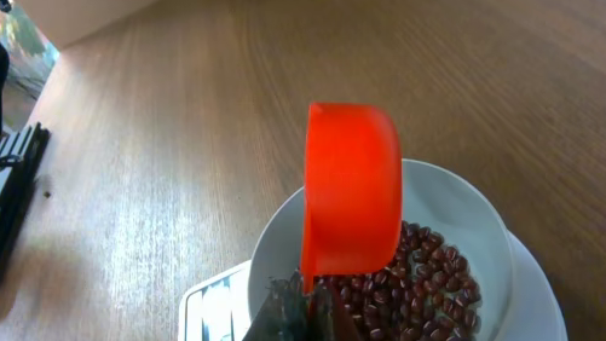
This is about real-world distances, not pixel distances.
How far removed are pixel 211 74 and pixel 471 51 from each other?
1.081 ft

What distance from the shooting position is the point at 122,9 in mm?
835

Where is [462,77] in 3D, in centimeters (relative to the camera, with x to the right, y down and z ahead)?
(14.8, -8.6, 35.8)

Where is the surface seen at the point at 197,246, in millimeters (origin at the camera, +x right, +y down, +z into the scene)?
(-89, 64, 338)

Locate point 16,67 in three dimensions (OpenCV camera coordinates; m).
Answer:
(-1.745, -0.631, 2.381)

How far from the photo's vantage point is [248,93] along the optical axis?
46.7 cm

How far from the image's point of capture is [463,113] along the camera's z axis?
1.083ft

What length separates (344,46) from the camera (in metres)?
0.464

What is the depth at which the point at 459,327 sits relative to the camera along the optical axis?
0.184 metres

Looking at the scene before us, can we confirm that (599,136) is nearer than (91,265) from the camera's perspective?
Yes

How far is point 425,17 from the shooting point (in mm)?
445

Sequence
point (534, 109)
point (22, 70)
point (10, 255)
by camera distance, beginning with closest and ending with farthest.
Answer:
point (534, 109), point (10, 255), point (22, 70)

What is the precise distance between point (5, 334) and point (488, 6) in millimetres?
568

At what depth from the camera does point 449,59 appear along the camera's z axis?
0.381 metres

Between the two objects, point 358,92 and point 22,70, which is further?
point 22,70

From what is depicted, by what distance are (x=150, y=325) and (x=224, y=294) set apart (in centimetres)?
7.5

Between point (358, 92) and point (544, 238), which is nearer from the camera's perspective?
point (544, 238)

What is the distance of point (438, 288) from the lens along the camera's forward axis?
0.200 metres

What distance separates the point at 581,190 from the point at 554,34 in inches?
7.09

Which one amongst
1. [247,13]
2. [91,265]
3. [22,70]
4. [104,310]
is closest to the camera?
[104,310]

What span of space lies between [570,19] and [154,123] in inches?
18.55

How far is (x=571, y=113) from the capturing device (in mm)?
293

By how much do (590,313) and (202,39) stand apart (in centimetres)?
59.2
